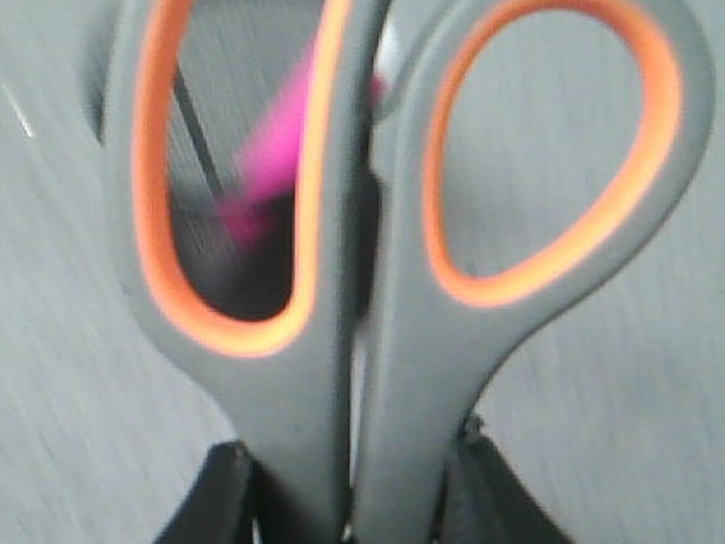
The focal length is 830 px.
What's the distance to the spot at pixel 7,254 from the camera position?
34.6 cm
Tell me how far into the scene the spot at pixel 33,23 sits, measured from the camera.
42.8 cm
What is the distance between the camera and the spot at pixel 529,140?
36.4 cm
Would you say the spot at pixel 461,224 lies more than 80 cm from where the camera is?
no
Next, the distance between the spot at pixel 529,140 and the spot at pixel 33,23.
25.9 cm
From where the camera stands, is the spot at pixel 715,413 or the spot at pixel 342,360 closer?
the spot at pixel 342,360
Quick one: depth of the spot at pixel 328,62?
11.2 cm
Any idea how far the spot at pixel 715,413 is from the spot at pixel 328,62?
22.9 cm
